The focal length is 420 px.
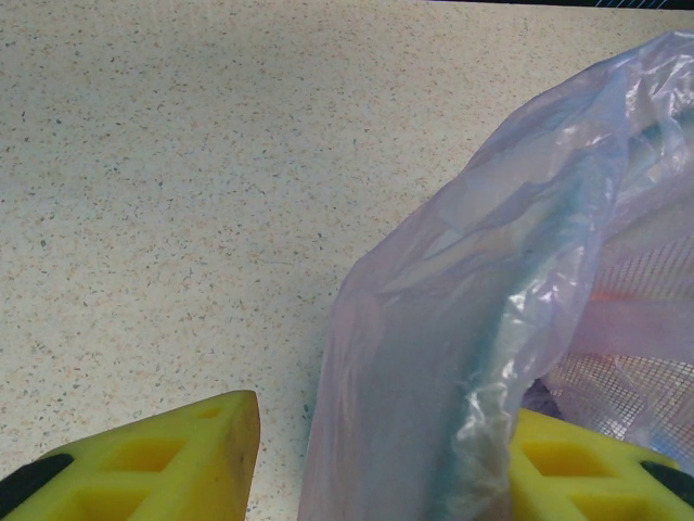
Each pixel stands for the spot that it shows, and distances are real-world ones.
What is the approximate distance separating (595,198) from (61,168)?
0.378m

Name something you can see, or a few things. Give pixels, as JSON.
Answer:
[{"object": "thin purple bag", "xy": [477, 282]}]

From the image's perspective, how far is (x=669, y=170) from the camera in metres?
0.087

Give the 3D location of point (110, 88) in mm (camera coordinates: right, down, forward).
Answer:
(-204, -147, 360)

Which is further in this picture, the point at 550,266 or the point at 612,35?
the point at 612,35

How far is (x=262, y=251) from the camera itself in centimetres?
34.9

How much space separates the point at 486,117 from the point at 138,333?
0.391 m

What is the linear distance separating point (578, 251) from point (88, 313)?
33.0 centimetres

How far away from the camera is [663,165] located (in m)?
0.087

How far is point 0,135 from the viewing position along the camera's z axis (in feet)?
1.075

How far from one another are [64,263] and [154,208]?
7.6 cm

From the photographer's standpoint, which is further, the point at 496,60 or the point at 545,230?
the point at 496,60

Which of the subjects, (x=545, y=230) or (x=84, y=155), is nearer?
(x=545, y=230)

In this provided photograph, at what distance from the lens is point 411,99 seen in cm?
43.2

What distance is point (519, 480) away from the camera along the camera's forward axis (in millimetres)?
58

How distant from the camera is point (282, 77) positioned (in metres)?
0.404

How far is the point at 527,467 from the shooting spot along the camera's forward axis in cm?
6.0

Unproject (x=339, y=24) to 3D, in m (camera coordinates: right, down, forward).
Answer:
(-0.007, -0.247, 0.439)
